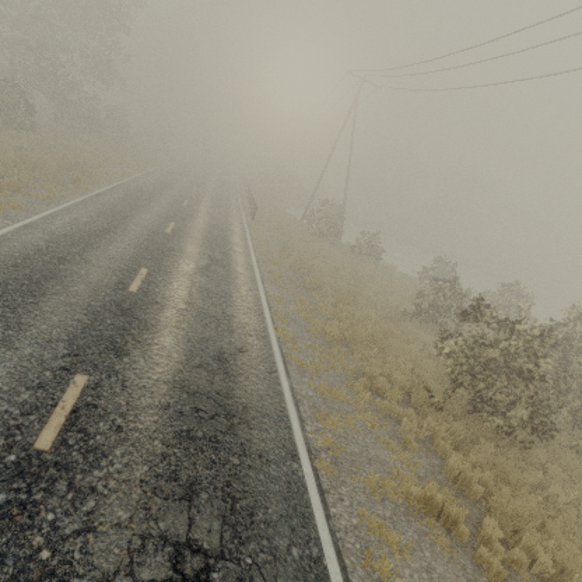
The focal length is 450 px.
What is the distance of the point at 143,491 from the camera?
506 cm

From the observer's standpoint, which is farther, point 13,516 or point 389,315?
point 389,315

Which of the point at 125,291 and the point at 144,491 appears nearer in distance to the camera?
the point at 144,491

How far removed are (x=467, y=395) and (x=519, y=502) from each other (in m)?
5.22

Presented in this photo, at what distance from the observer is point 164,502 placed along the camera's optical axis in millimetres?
5028

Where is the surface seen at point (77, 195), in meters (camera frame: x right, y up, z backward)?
(-8.98, 3.98, -18.92)

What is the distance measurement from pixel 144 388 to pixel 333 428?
3.69 m

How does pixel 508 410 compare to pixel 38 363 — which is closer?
pixel 38 363

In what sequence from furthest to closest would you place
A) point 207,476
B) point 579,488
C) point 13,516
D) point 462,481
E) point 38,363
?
point 579,488 > point 462,481 > point 38,363 > point 207,476 > point 13,516

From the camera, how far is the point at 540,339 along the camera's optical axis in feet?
36.5

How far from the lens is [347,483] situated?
23.3 feet

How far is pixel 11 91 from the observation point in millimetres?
27774

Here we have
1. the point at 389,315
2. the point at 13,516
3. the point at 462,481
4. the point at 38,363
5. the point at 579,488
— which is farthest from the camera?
the point at 389,315

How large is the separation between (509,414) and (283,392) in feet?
17.2

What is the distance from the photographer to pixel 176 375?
7.77 meters

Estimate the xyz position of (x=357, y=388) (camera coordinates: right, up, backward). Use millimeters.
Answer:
(1569, -2327, -10507)

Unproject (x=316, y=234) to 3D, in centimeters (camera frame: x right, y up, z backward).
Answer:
(183, 395, -3234)

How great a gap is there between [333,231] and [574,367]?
2029cm

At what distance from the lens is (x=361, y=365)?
12.3 metres
